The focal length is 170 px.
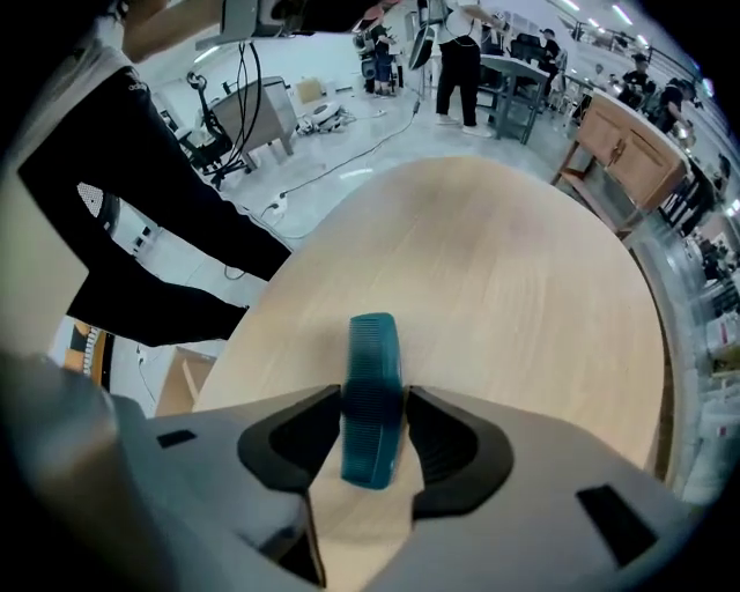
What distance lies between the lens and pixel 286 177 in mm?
1210

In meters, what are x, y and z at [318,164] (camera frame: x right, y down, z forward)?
(-0.463, -1.111, 1.182)

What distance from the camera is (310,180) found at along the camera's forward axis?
3.672 feet

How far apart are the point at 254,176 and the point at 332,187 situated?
1.118m

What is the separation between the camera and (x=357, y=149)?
1.166m

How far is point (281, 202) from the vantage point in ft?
3.610

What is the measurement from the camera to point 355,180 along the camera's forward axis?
1029 mm

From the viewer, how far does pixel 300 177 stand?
1169 millimetres

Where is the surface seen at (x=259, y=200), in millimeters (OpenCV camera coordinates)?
(-959, -828, 1178)

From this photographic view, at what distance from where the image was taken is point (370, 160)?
1.086 m

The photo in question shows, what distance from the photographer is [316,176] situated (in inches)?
44.47

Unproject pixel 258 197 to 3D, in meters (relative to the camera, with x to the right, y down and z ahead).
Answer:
(-0.997, -0.882, 1.200)

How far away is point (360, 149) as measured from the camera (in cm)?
116.1
